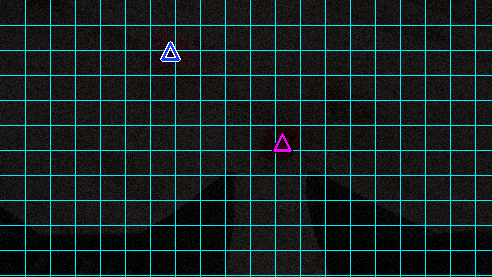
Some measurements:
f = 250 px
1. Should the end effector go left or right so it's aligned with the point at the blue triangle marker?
left
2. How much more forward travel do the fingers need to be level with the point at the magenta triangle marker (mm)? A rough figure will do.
45
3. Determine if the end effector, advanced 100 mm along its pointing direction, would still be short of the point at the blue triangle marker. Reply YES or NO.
NO
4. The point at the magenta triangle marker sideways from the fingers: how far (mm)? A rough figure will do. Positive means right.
8
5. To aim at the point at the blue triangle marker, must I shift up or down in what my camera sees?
up
